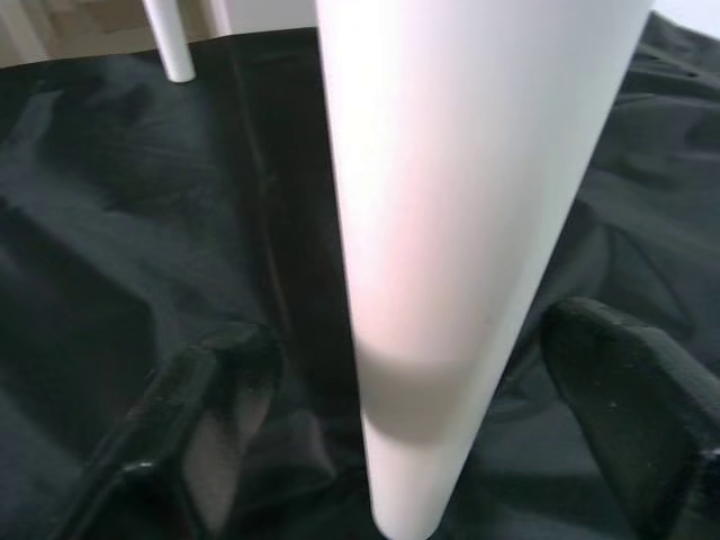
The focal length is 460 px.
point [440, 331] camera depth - 8 cm
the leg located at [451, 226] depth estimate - 6 cm
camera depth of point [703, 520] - 6 cm
